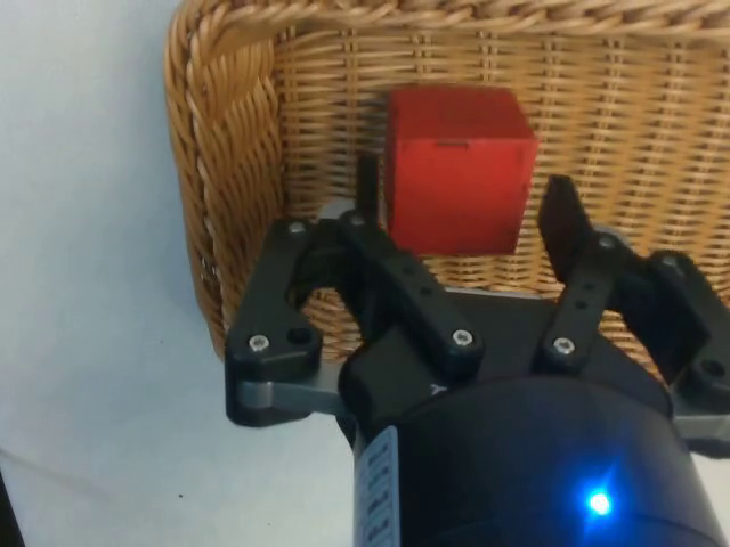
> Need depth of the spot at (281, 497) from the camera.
About 484 mm from the camera.
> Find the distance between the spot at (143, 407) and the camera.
Roughly 428 mm from the viewpoint.
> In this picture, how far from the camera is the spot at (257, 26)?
Roughly 231 mm.
